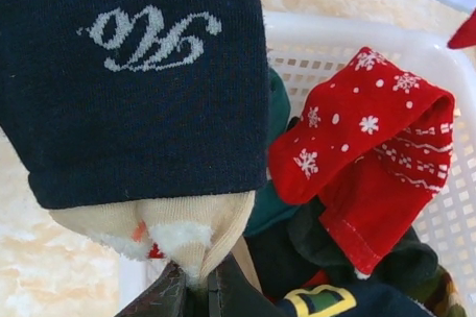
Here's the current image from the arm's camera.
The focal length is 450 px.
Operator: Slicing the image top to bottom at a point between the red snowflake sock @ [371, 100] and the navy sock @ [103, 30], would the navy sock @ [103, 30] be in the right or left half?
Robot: Left.
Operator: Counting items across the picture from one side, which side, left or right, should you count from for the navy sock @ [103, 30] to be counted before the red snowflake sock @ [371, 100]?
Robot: Left.
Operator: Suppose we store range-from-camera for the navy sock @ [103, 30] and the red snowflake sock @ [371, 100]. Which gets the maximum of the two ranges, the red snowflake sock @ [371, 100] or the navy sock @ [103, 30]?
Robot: The red snowflake sock.
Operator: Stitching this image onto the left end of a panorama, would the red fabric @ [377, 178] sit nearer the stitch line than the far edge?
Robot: Yes.
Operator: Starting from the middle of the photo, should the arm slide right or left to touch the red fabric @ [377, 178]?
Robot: Right.
